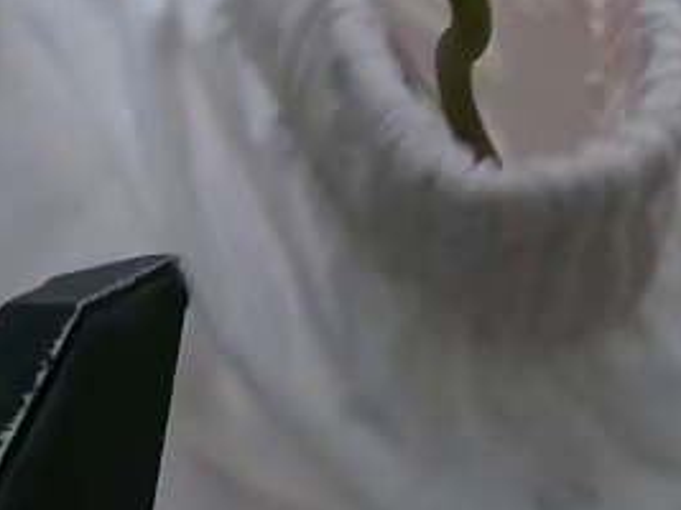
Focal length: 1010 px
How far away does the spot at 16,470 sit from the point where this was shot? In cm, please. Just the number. 6.6
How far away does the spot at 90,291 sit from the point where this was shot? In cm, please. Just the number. 8.4
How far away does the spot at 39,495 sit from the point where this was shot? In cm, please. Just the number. 6.9
